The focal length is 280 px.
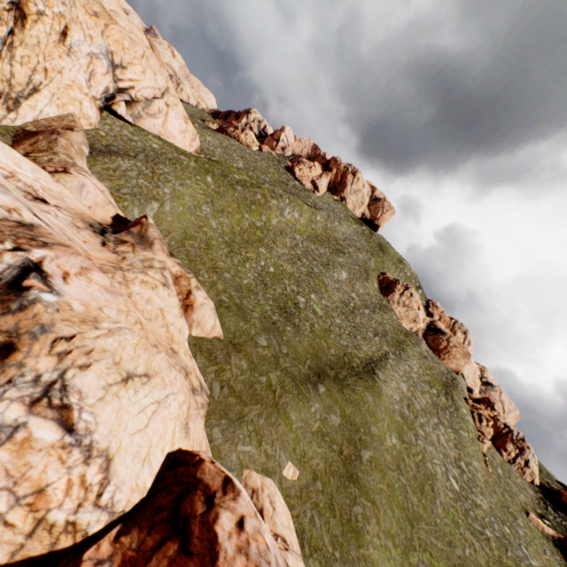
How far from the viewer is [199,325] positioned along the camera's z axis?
2077 cm

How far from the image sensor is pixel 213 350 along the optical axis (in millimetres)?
20531

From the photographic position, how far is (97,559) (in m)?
7.44

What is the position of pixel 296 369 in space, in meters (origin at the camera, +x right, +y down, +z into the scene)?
(1.12, 7.54, 24.73)

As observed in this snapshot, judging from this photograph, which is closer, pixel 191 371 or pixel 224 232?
pixel 191 371

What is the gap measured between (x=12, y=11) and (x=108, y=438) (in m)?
27.5

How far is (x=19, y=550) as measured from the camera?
7.16m

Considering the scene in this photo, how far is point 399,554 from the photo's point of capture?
17.3 metres

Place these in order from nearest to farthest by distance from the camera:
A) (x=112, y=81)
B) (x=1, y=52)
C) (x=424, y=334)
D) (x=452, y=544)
(x=1, y=52)
(x=452, y=544)
(x=112, y=81)
(x=424, y=334)

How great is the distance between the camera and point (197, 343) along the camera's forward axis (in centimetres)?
2012

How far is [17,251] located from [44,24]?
78.0 feet

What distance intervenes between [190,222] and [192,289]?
12.2 m

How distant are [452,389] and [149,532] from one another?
48067 millimetres

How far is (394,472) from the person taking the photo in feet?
74.9

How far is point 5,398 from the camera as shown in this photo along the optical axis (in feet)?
23.3

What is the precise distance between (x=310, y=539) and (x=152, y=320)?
46.1 ft

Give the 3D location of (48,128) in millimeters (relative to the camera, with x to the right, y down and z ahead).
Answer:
(-20574, -13600, 24797)

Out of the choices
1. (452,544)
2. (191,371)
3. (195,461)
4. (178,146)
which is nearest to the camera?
(195,461)

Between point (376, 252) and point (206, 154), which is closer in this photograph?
point (206, 154)

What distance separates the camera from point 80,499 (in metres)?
7.91

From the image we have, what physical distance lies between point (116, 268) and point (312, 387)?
17224 mm

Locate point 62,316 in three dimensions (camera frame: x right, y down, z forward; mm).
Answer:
(-6676, 1003, 8562)

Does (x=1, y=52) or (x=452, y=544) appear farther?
(x=452, y=544)
